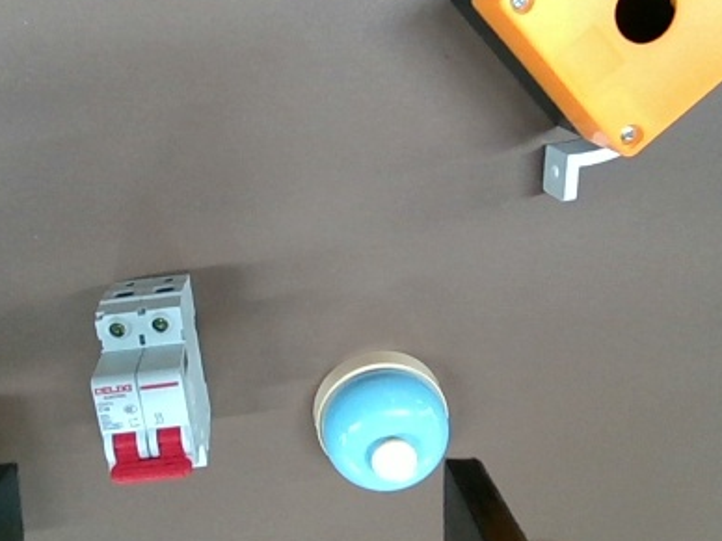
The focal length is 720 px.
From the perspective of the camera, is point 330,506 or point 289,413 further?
point 330,506

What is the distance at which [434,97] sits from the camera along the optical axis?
0.313m

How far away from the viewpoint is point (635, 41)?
25.4 cm

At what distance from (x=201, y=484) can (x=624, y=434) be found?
21.7 centimetres

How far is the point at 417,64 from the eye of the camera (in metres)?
0.307

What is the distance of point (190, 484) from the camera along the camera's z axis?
1.208ft

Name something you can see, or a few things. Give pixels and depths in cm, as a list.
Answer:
- blue dome (382, 419): 32.8 cm

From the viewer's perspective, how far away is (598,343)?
14.53 inches

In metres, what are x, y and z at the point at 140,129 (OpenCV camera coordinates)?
(-0.095, -0.061, 0.300)

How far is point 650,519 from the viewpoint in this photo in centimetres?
41.3

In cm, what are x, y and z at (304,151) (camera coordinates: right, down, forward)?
(-2.5, -5.3, 31.4)

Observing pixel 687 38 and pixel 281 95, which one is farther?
pixel 281 95

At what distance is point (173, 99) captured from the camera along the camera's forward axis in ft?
0.976

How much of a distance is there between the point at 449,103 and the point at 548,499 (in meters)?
0.218

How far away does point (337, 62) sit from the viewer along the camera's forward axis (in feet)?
0.990

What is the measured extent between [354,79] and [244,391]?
0.520 ft

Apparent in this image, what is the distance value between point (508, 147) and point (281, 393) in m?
0.158

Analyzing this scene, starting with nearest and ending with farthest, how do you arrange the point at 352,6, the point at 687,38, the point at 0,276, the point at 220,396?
the point at 687,38 → the point at 352,6 → the point at 0,276 → the point at 220,396
